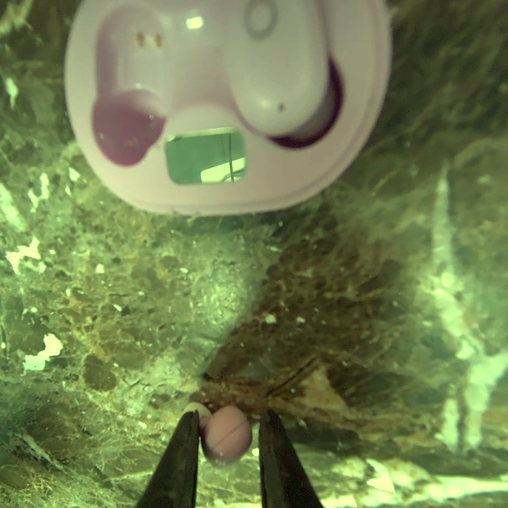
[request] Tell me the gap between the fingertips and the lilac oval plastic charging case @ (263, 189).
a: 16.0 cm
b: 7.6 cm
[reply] b
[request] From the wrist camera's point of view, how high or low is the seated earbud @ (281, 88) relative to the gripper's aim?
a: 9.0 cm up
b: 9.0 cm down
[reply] a
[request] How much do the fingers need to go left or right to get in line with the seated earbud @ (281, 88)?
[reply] 0.9 cm to the right
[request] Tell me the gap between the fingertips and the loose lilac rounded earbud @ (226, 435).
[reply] 0.8 cm
